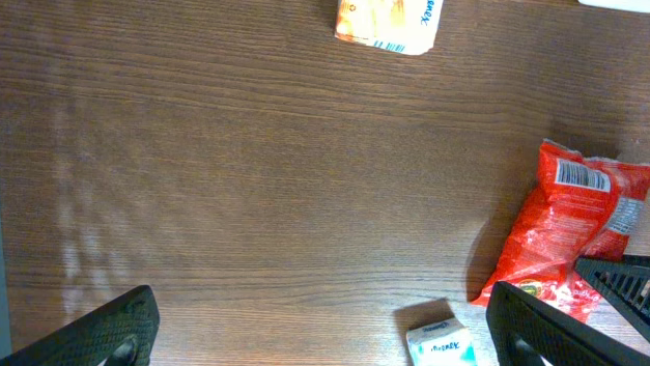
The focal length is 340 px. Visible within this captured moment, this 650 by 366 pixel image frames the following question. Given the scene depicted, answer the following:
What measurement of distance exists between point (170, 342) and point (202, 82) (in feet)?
0.765

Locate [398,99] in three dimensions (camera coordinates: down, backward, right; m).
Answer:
(-0.070, -0.282, 0.062)

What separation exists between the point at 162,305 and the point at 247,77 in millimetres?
213

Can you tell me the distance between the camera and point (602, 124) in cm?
29.9

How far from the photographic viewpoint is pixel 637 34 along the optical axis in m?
0.288

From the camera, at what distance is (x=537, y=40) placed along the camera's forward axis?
0.926ft

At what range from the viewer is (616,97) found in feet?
0.971

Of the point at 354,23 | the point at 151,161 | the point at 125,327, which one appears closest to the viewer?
the point at 125,327

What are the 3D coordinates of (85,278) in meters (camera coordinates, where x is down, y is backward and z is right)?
(0.083, -0.289, -0.207)

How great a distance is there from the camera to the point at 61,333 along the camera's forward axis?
6.6 cm

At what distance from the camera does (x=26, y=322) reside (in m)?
0.291

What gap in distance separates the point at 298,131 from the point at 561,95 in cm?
23.2

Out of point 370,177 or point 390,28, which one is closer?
point 390,28

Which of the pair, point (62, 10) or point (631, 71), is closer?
point (62, 10)

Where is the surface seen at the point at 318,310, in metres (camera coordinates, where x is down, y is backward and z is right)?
(0.118, -0.310, -0.006)

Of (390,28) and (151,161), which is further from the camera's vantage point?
(151,161)

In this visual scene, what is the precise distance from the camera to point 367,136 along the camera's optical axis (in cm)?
28.6

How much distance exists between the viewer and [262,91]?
273 millimetres

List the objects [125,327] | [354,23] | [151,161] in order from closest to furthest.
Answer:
[125,327] < [354,23] < [151,161]

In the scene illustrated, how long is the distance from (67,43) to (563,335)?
339mm

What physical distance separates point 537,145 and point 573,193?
52 mm

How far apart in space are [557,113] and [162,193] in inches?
13.73

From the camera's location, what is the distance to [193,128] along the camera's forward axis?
0.899 feet
